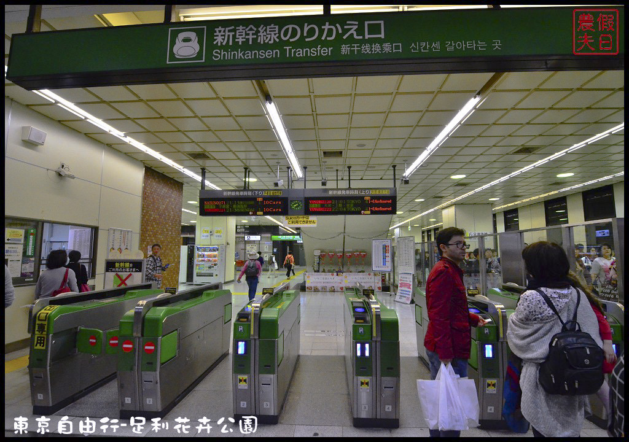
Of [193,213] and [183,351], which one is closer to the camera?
[183,351]

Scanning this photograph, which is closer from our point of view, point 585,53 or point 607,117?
point 585,53

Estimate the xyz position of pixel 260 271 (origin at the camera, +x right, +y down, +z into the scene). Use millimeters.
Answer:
(-1445, 1331, 8570)

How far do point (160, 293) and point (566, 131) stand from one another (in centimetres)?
793

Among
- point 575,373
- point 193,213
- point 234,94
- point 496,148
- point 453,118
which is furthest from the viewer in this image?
point 193,213

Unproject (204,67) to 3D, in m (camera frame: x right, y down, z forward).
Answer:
(-0.73, -1.02, 2.14)

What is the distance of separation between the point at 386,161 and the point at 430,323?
6324 mm

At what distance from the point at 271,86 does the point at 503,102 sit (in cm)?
357

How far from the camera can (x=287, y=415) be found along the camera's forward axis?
10.2ft

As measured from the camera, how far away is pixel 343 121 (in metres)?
5.77

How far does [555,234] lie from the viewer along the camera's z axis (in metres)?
4.75

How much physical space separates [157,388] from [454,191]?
38.7 ft

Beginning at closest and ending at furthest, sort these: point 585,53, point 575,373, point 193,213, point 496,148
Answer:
point 575,373 < point 585,53 < point 496,148 < point 193,213

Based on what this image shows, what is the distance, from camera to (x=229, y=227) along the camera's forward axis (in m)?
15.4

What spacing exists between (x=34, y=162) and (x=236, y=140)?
11.1 ft

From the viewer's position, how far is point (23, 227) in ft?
17.3

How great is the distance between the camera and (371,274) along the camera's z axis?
12070 mm

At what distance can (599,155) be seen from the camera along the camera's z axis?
7840 mm

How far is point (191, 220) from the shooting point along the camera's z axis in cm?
2234

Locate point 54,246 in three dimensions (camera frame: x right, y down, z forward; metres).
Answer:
(-4.80, 0.47, 5.95)

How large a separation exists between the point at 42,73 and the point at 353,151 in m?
5.89

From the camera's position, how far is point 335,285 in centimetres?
1233

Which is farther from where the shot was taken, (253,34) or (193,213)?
(193,213)
